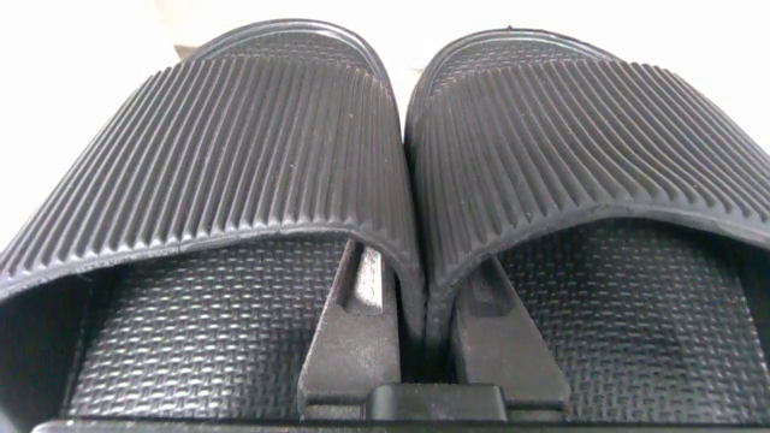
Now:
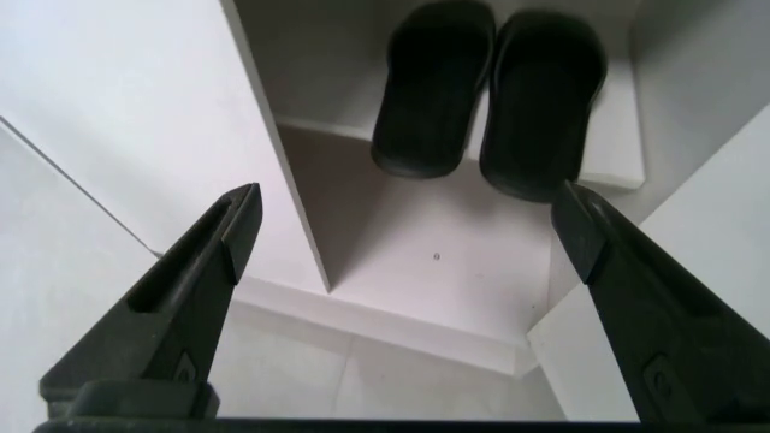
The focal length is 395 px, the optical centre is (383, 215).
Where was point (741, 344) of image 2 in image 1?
on the gripper
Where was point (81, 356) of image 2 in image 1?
on the gripper
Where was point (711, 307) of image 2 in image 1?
on the gripper
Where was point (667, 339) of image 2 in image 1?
on the gripper
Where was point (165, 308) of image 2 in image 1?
on the gripper
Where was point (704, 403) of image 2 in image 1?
on the gripper
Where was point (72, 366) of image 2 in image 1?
on the gripper
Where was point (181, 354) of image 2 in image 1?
on the gripper
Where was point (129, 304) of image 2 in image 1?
on the gripper
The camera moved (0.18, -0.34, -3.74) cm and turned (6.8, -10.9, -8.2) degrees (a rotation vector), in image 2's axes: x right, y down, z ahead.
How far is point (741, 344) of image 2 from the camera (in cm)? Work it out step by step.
In image 1: it moves with the camera, so can't triangulate
Depth ≈ 6.9 cm
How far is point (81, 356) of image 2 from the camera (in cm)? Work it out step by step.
In image 1: it moves with the camera, so can't triangulate
Depth ≈ 6.5 cm
